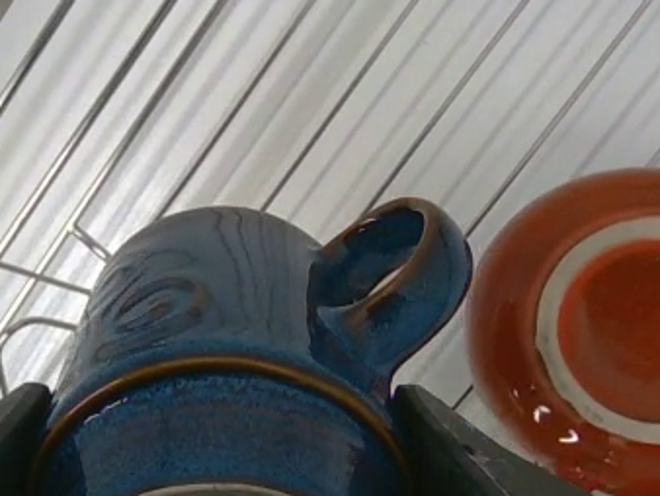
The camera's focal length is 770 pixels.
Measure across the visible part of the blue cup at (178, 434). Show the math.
True size ≈ 5.5 cm
Edges: (52, 407), (407, 485)
Apparent size = √((407 - 52)² + (485 - 407)²) = 363 px
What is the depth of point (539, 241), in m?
0.183
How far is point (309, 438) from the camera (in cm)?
10.6
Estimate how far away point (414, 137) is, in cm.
27.2
